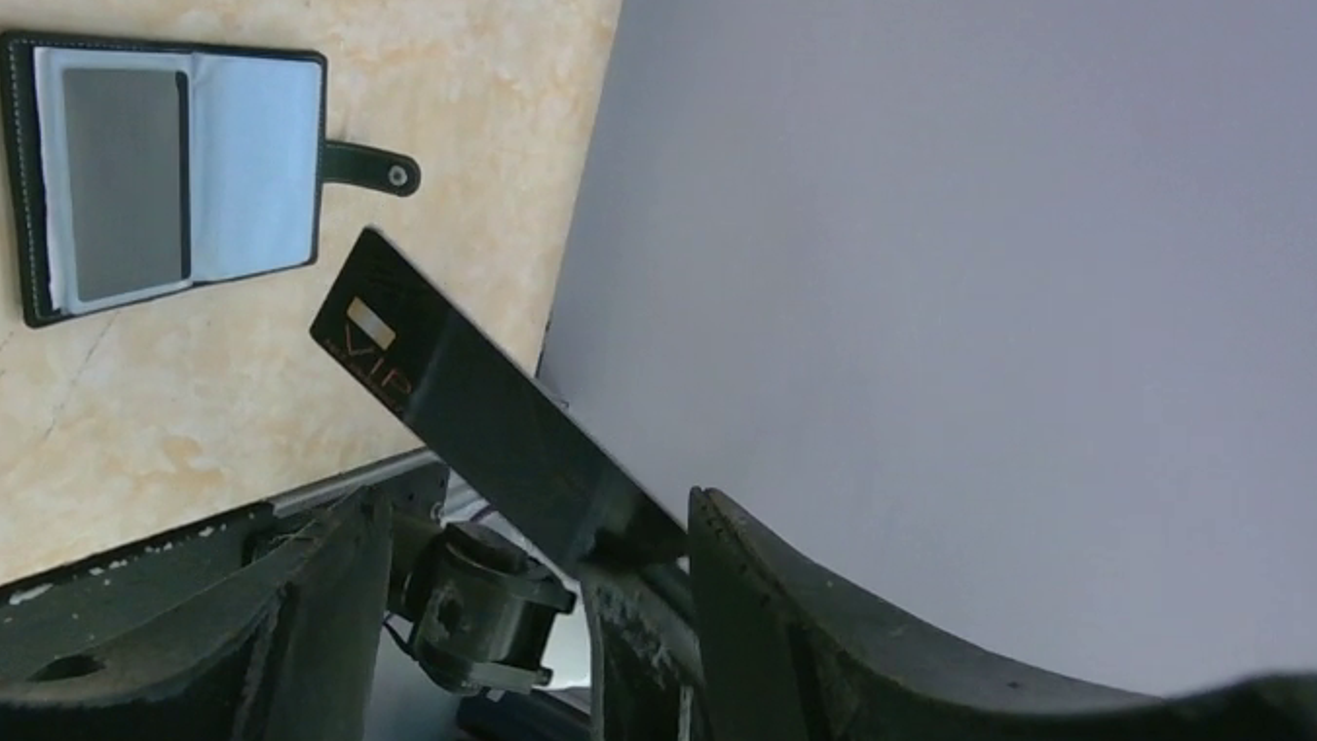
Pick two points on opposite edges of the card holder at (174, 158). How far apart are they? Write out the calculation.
Actual size ≈ 9.9 cm
Edge pixels: (199, 45), (226, 282)
Size in pixels = sqrt((226 - 199)^2 + (282 - 45)^2) = 239 px
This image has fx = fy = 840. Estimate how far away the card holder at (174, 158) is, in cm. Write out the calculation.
Depth = focal length * actual size / size in pixels = 840 * 9.9 / 239 = 34.8 cm
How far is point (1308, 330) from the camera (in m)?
0.55
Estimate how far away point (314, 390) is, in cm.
48.3
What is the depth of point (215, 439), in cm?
42.6
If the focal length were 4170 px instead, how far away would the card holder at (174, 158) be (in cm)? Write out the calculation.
Depth = focal length * actual size / size in pixels = 4170 * 9.9 / 239 = 172.7 cm
